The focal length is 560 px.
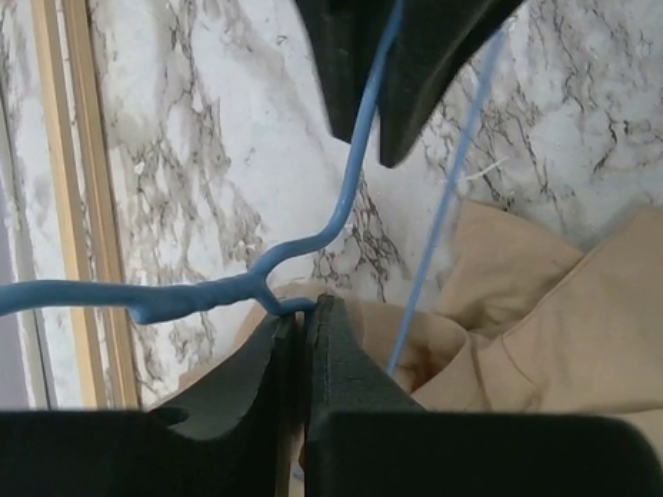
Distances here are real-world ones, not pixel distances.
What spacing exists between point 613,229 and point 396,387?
0.244m

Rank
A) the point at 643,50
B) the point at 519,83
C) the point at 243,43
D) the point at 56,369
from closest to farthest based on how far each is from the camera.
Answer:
the point at 643,50 < the point at 519,83 < the point at 243,43 < the point at 56,369

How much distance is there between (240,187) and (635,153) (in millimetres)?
243

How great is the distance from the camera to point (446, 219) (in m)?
0.326

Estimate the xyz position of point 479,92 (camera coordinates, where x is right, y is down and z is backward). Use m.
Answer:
(0.083, -0.088, -0.312)

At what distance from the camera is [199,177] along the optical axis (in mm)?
406

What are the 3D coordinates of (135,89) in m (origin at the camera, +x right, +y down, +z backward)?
(-0.151, -0.122, -0.427)

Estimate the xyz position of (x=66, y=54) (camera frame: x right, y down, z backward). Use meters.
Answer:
(-0.204, -0.149, -0.427)

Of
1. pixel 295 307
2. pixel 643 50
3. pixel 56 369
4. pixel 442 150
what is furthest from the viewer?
pixel 56 369

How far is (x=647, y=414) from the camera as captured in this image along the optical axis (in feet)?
0.848

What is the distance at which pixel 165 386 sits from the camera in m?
0.437

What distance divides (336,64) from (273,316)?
56 millimetres

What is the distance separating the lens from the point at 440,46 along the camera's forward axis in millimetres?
97

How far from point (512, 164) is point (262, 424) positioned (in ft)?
0.885

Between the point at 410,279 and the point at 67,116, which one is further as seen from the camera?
the point at 67,116

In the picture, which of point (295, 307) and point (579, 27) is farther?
point (579, 27)

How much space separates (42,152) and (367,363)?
1.556 feet

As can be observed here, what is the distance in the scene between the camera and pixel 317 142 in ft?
1.182

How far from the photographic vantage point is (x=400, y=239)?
13.39 inches

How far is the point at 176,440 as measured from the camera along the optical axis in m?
0.040

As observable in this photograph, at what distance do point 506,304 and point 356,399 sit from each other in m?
0.242

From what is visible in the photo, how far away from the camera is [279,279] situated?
38.2 cm

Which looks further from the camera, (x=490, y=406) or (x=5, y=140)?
(x=5, y=140)
